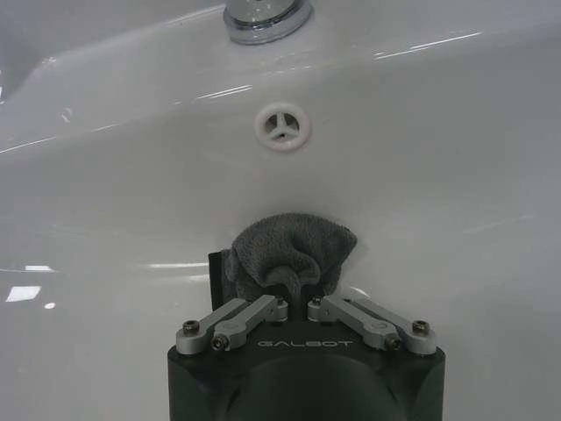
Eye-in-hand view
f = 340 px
If I'm looking through this camera, how far away is the point at (424, 132)?
a. 7.0 inches b. 11.3 inches c. 4.4 inches d. 18.2 inches
=> a. 7.0 inches
What distance separates the point at (27, 92) from the camera?
a. 2.3 inches b. 8.8 inches c. 1.2 inches d. 4.5 inches
=> b. 8.8 inches
How far is the point at (145, 378) from me, looking through this camera?
a. 39.7 inches b. 18.8 inches c. 4.2 inches d. 8.9 inches
=> d. 8.9 inches
Need the farther of the point at (361, 103) and the point at (401, 252) from the camera.
a. the point at (361, 103) b. the point at (401, 252)
=> b. the point at (401, 252)
Please determine how far apart the point at (424, 132) and the point at (280, 168) are.
a. 3.1 inches b. 5.6 inches
=> a. 3.1 inches
